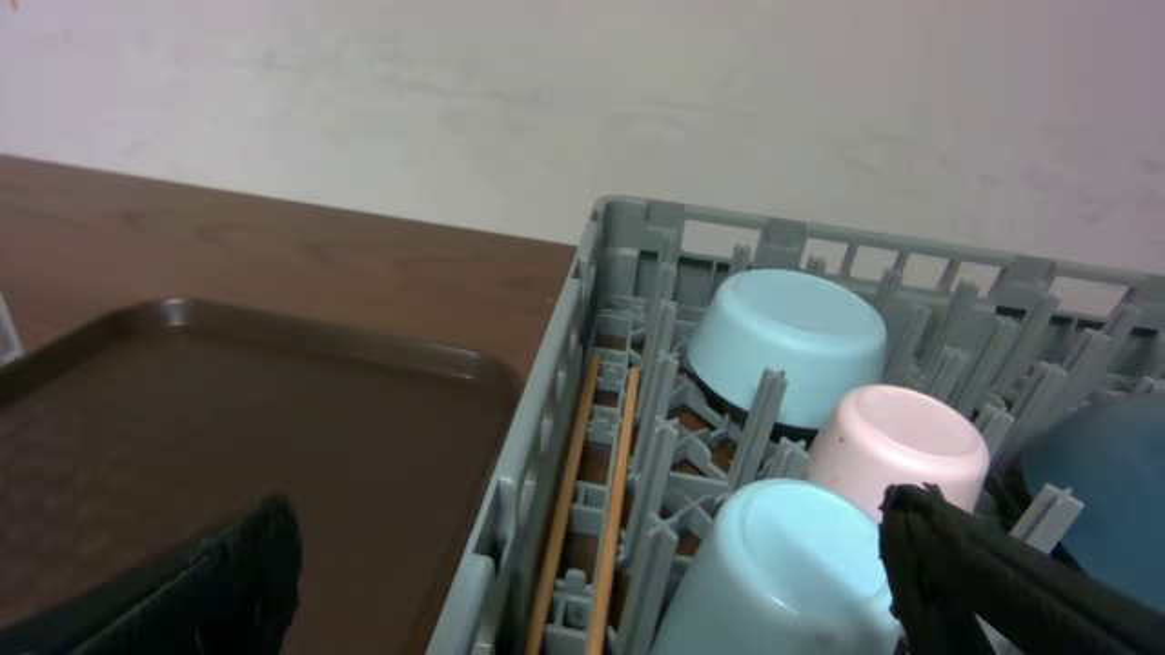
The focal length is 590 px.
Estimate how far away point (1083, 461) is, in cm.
25.8
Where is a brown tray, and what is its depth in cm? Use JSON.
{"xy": [201, 406], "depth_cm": 35.1}
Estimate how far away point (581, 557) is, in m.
0.28
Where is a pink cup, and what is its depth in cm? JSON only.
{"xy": [896, 439], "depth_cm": 22.4}
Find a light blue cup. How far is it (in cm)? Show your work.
Position in the image: (790, 324)
Opposite edges: (705, 314), (880, 380)
Apparent size = sqrt((880 - 705)^2 + (380 - 314)^2) = 187 px
Actual size: about 10.1 cm
Distance = focal length * actual size / apparent size = 590 * 10.1 / 187 = 31.9 cm
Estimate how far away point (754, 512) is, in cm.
18.4
